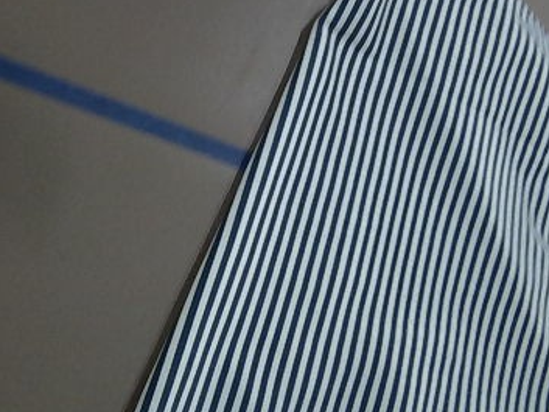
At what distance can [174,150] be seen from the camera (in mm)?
315

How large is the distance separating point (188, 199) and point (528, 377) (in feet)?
0.687

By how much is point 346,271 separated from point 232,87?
0.102 meters

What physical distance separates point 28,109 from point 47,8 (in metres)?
0.045

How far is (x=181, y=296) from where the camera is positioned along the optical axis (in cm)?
30.7

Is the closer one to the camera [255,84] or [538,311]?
[255,84]

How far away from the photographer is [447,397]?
36.3 cm

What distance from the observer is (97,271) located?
0.963 ft

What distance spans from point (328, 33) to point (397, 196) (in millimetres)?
89

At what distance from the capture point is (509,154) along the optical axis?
40.4cm

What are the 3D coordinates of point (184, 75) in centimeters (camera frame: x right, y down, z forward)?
(-4.1, -5.9, 32.3)

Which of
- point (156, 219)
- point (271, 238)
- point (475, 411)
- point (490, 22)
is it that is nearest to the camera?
point (156, 219)

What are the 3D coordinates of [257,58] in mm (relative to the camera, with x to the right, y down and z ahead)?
(-8, -70, 341)

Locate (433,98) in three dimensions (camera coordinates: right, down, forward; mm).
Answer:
(83, -56, 377)

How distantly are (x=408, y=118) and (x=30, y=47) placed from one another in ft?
0.614

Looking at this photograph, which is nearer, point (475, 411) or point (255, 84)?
point (255, 84)

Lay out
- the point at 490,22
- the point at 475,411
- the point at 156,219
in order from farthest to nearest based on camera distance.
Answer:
the point at 490,22, the point at 475,411, the point at 156,219

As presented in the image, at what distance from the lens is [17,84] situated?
290mm

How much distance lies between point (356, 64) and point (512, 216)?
0.123 metres

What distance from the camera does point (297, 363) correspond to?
12.79 inches

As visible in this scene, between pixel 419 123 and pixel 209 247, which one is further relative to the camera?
pixel 419 123

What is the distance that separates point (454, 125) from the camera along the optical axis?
382 mm

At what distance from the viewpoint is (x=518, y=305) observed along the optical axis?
393 millimetres
